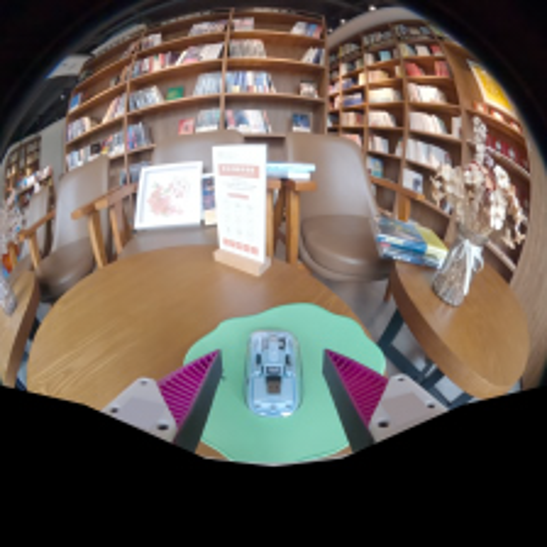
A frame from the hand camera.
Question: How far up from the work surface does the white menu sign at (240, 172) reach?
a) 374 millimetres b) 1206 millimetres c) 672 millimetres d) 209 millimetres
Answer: d) 209 millimetres

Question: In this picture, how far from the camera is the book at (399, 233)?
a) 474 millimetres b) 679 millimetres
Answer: a) 474 millimetres

